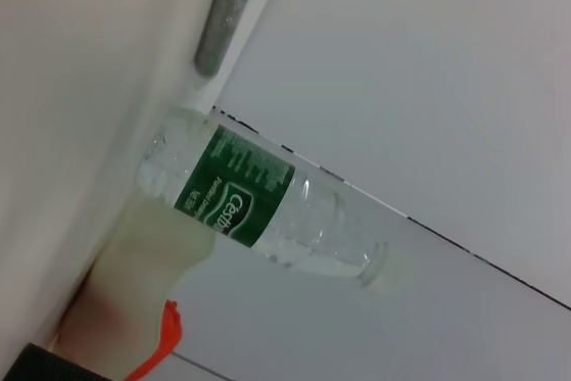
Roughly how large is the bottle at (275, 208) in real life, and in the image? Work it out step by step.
True size ~ 15.9 cm
Edges: (152, 142), (382, 265)
Size in the image = sqrt((382 - 152)**2 + (265 - 142)**2) = 261 px
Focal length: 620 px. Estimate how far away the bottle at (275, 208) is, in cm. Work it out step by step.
Distance from the camera = focal length * true size / size in the image = 620 * 15.9 / 261 = 37.8 cm
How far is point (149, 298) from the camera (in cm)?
37.3
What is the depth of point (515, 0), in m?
0.74
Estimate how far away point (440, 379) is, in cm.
77.9
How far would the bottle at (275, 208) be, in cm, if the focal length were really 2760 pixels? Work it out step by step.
Distance from the camera = focal length * true size / size in the image = 2760 * 15.9 / 261 = 168.1 cm
